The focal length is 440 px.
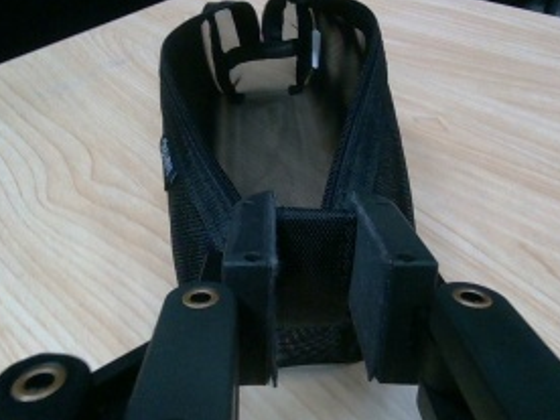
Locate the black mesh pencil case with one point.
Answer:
(285, 141)

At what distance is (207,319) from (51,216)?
187 mm

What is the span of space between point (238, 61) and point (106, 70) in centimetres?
12.7

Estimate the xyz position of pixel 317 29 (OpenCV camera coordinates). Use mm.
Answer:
(22, -105, 257)

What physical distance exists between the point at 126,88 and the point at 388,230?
27.7cm

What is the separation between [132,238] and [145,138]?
8.3 centimetres

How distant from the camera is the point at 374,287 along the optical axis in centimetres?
8.2

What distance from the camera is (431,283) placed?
0.08m

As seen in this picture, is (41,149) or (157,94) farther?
(157,94)

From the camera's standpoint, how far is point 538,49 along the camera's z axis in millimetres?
321

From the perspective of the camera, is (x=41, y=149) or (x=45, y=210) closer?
(x=45, y=210)

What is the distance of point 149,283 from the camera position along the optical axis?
189mm

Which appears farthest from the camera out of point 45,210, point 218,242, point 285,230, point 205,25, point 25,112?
point 25,112

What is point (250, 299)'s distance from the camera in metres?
0.08

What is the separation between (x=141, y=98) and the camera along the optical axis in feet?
0.99

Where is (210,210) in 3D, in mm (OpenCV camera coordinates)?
(-20, 0, 123)

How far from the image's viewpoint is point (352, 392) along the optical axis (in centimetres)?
15.1

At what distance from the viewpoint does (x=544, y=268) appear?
18.5 centimetres
